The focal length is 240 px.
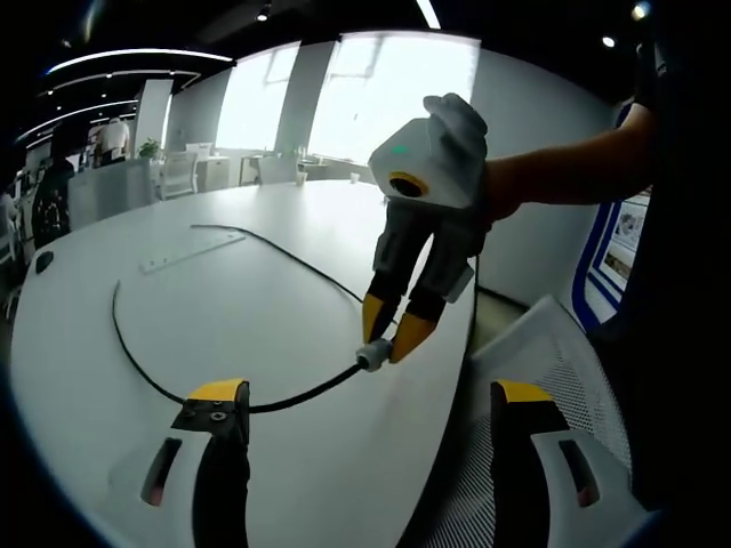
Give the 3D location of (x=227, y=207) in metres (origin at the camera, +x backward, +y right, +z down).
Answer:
(-0.765, -0.531, -0.259)

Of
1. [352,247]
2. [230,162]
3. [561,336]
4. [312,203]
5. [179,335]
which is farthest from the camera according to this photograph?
[230,162]

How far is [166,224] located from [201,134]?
5.326m

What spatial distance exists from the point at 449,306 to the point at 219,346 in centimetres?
43.1

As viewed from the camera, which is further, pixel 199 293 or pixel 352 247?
pixel 352 247

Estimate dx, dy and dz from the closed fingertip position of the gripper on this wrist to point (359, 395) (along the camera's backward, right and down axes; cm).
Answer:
(-14.8, -1.6, 8.4)

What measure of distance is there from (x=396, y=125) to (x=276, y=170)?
1.668 m

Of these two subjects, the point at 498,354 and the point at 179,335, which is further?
the point at 498,354

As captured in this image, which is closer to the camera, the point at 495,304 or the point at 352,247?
the point at 352,247

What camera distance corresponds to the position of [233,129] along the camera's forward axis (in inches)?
136.90

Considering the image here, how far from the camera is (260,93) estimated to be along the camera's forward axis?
2991 millimetres

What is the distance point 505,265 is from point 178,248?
255.3cm

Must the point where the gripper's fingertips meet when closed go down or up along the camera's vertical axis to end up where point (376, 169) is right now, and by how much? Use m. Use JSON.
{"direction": "up", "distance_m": 0.132}

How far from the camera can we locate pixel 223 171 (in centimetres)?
300.1

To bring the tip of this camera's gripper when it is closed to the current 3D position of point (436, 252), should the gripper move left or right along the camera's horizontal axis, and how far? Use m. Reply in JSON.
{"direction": "right", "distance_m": 0.047}

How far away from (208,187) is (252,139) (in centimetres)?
121.5

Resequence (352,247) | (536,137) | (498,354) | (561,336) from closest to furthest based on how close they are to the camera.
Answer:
(561,336), (498,354), (352,247), (536,137)

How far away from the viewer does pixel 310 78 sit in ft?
8.365

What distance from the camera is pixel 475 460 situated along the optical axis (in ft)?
0.624

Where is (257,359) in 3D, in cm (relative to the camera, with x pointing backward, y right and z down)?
(-27.2, -14.3, 10.5)

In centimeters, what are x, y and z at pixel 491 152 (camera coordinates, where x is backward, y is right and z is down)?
(-192.3, 118.9, -121.4)

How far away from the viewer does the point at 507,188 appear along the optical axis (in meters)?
0.182

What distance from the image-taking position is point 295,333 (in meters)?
0.330

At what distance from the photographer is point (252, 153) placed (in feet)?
11.101

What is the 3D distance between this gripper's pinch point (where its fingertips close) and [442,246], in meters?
0.114

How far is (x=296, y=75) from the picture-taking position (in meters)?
2.619

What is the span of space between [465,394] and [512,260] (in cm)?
227.4
